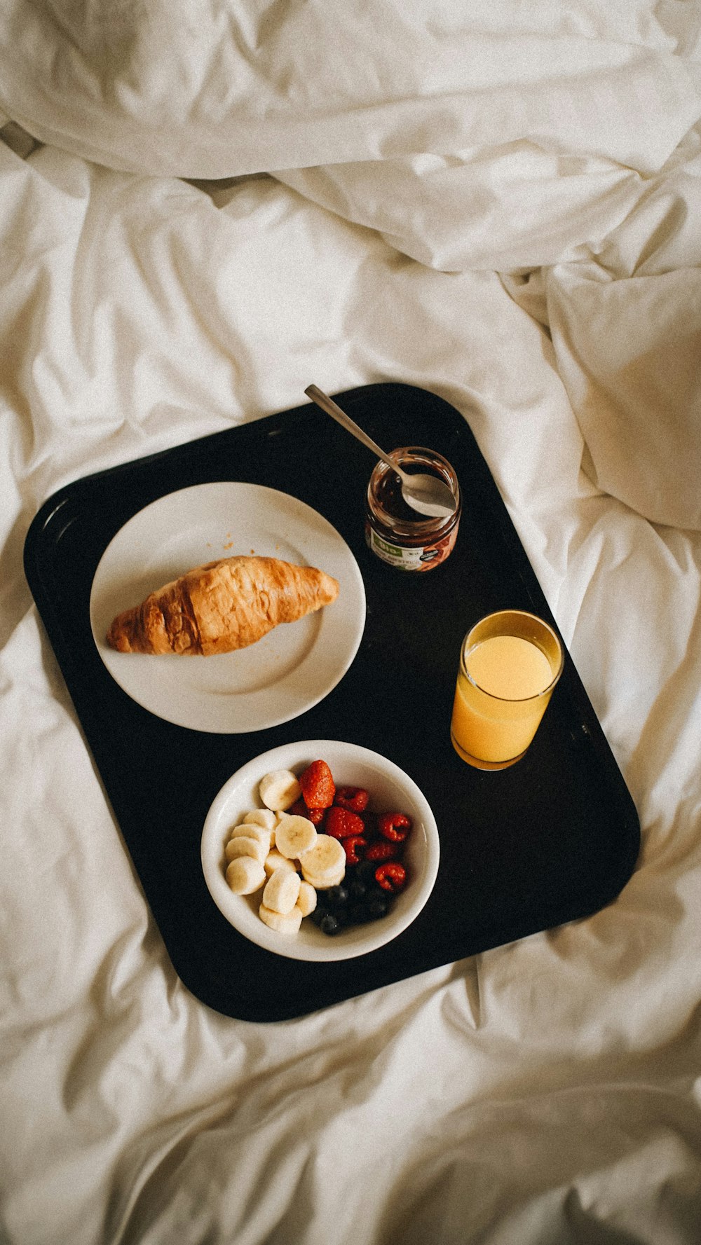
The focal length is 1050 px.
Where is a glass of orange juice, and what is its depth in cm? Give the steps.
Position in the image: (503, 687)
Endpoints: (479, 768), (526, 613)
Size in the image = sqrt((526 - 479)^2 + (768 - 613)^2) = 162 px
Real size ≈ 11.3 cm
Distance from the camera = focal length * real size / size in the image = 1050 * 11.3 / 162 = 73.2 cm
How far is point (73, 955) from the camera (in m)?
0.699
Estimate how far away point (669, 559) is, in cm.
81.4
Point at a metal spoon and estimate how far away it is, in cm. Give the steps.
Position in the image: (412, 485)
Endpoints: (306, 387), (450, 514)
Size in the image = sqrt((450 - 306)^2 + (514 - 387)^2) = 192 px
Real size ≈ 14.7 cm
Distance from the camera = focal length * real size / size in the image = 1050 * 14.7 / 192 = 80.4 cm
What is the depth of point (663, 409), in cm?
82.2
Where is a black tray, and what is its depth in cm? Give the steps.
Position in the image: (399, 668)
Endpoints: (150, 458), (518, 937)
Size in the image = sqrt((518 - 150)^2 + (937 - 458)^2) = 604 px
Real size ≈ 44.0 cm
Distance from the camera = focal length * real size / size in the image = 1050 * 44.0 / 604 = 76.5 cm
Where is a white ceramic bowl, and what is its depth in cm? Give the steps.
Position in the image: (381, 799)
Endpoints: (205, 869), (436, 827)
Size in the image = sqrt((436 - 205)^2 + (869 - 827)^2) = 235 px
Real size ≈ 15.6 cm
Distance from the camera = focal length * real size / size in the image = 1050 * 15.6 / 235 = 69.7 cm
